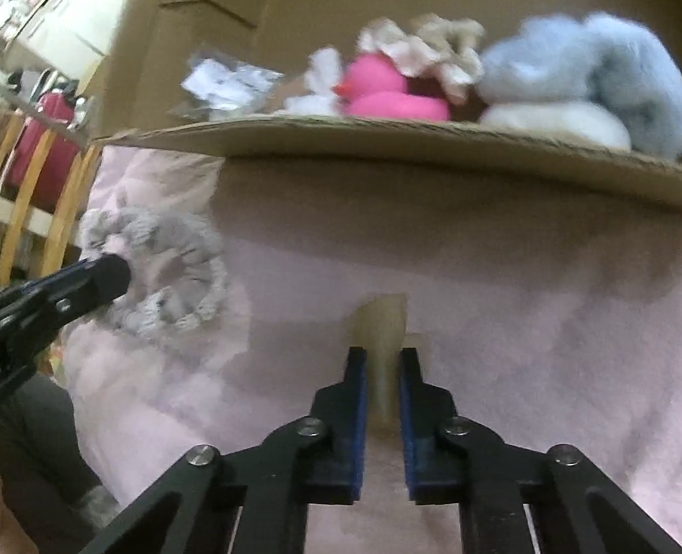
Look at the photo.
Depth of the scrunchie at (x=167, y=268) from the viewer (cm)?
18.6
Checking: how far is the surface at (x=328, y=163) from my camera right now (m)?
0.169
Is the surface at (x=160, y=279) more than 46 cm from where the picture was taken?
no
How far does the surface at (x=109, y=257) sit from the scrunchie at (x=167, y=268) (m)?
0.058
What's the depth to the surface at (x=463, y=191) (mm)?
139
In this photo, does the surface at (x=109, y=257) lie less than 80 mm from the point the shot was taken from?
no
